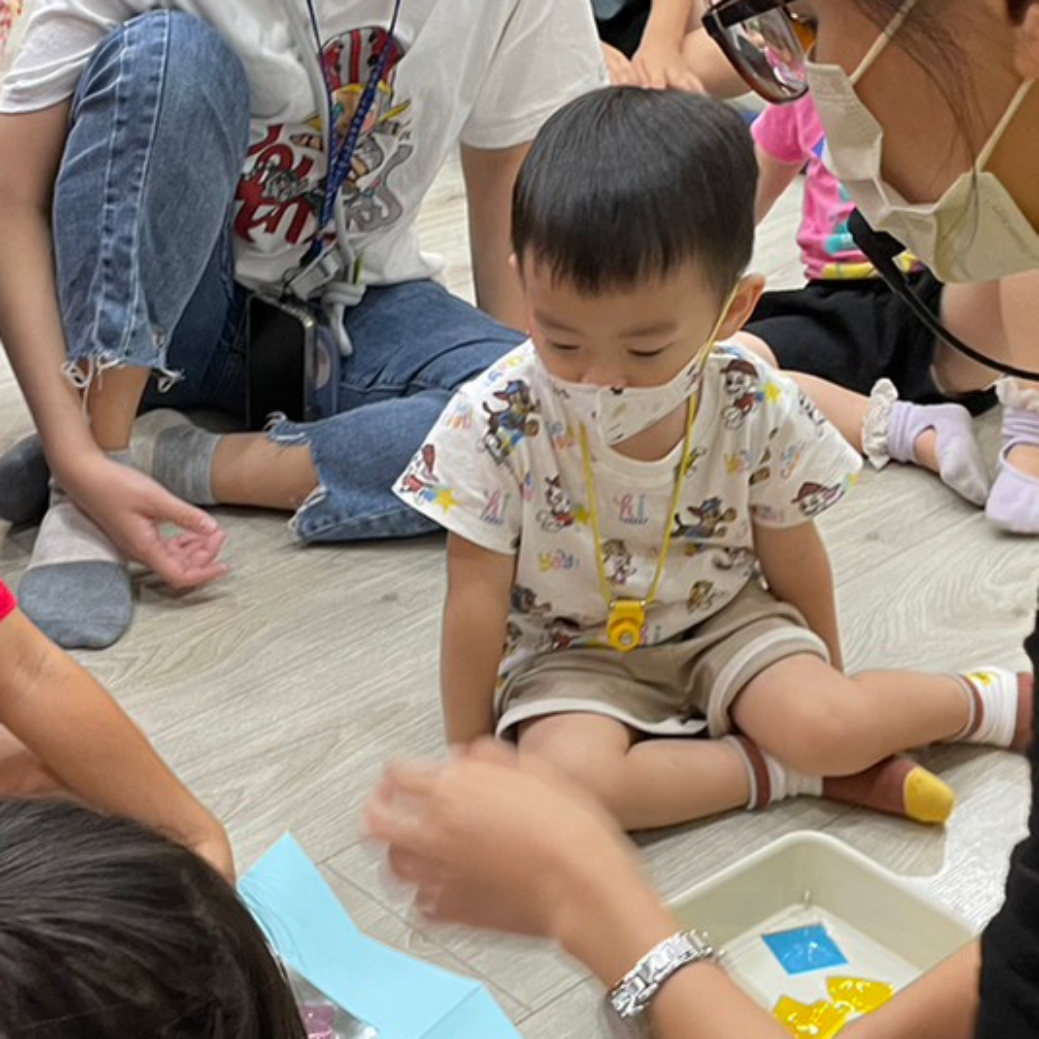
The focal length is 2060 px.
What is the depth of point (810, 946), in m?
1.513
